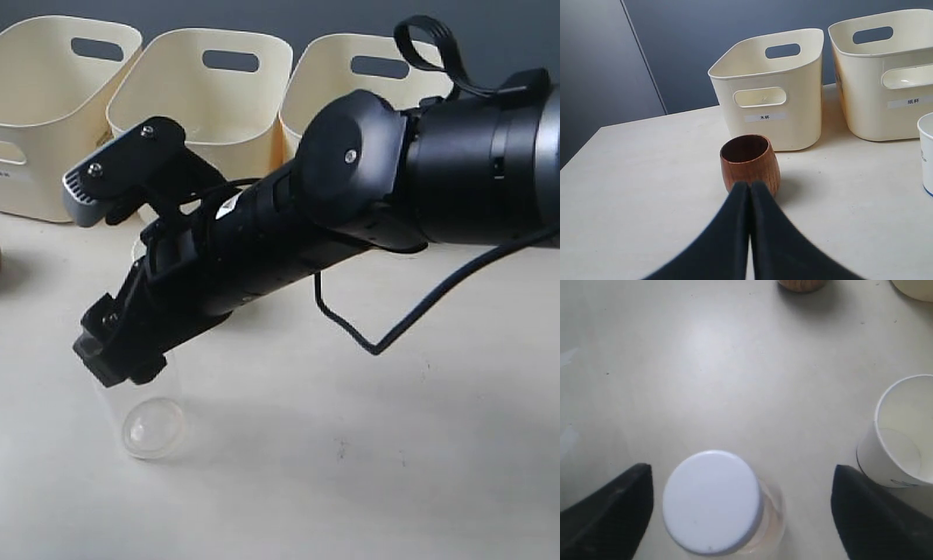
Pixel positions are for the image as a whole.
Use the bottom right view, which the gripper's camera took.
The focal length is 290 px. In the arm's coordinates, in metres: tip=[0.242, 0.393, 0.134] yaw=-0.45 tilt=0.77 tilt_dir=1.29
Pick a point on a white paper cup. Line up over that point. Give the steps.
White paper cup: at (903, 433)
Where the gripper would land: (744, 483)
Offset right in the picture: about 0.124 m
Offset up in the picture: about 0.064 m
Picture right, in the arm's axes = (cos(yaw), sin(yaw)) = (cos(-0.45), sin(-0.45)) = (0.900, -0.435)
Picture up, in the arm's axes = (-sin(yaw), cos(yaw)) = (0.435, 0.900)
Move = offset right * picture right + offset up * picture up = 0.124 * (0.900, -0.435) + 0.064 * (0.435, 0.900) = (0.139, 0.004) m
New position = tip + move = (0.242, 0.393) + (0.139, 0.004) = (0.381, 0.397) m
Distance to move = sqrt(0.139^2 + 0.004^2) = 0.139 m
Lined up before moving (within 0.02 m)? 0.139 >= 0.02, so no
